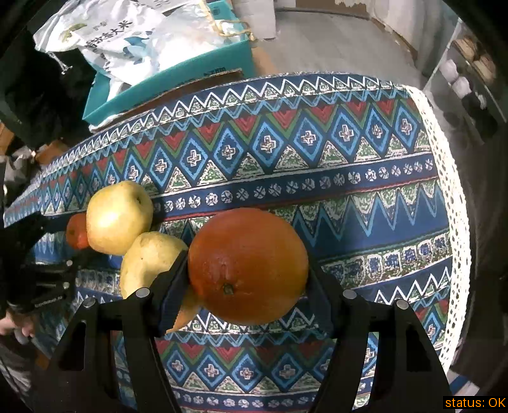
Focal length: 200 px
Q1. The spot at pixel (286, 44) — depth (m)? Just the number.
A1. 0.691

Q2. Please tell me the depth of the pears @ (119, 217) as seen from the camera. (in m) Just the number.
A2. 0.132

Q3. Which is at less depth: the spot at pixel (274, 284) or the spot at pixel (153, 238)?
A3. spot at pixel (274, 284)

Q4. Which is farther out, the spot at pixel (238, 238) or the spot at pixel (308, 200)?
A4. spot at pixel (308, 200)

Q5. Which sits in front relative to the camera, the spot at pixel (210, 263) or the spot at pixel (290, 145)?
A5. spot at pixel (210, 263)

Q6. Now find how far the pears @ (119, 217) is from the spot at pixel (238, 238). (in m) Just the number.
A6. 0.106

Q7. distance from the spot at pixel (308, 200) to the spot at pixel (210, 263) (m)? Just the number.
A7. 0.102

